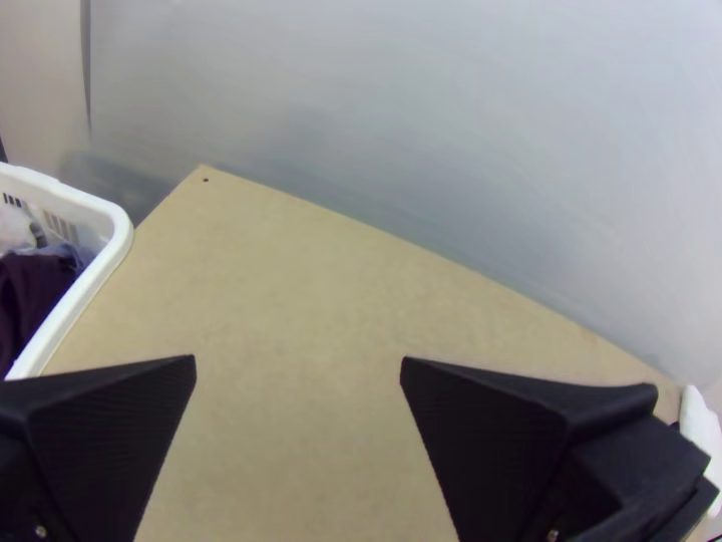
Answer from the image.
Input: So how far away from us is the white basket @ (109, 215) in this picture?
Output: 11.0 inches.
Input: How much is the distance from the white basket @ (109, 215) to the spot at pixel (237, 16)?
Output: 12.7 inches.
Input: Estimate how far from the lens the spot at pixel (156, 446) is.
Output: 2.7 inches.
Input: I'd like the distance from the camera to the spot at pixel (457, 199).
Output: 19.6 inches.
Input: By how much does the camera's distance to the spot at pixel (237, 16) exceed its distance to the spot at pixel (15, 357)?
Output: 7.8 inches.
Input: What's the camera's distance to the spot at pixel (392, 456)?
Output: 9.6 inches.
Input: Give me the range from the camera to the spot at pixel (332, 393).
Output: 10.3 inches.
